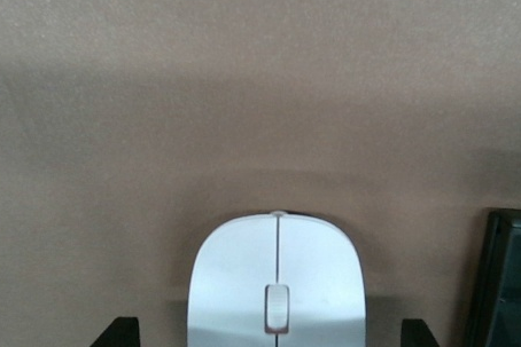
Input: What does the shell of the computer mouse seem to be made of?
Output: Smooth, hard plastic
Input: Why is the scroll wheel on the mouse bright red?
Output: The scroll wheel isn't red; it is whitish, much like the rest of the mouse.
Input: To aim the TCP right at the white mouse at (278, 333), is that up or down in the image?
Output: up
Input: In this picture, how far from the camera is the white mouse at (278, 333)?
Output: 133mm
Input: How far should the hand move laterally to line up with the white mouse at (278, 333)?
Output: 4mm right
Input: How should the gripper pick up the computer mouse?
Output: Grip it gently by its left and right sides, without pressing on the buttons or scroll wheel.
